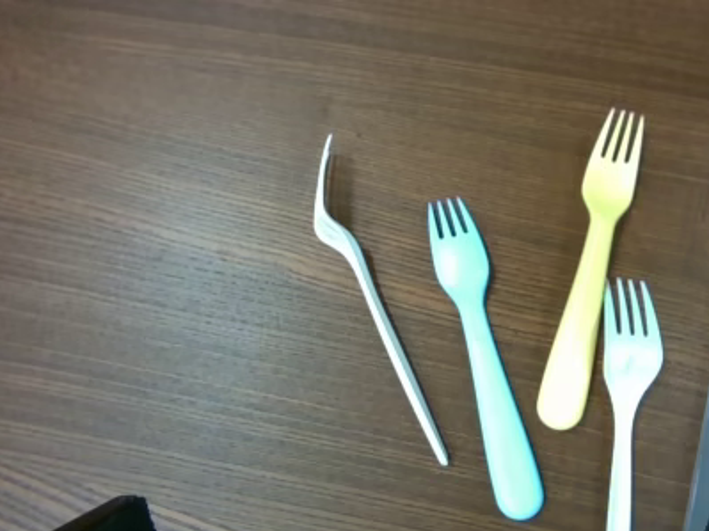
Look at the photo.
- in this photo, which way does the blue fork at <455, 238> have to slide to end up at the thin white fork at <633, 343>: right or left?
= right
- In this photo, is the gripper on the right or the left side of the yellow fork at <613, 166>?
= left
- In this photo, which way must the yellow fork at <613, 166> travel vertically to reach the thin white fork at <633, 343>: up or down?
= down
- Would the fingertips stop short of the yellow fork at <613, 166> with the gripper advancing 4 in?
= yes
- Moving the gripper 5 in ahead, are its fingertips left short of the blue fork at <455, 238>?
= yes
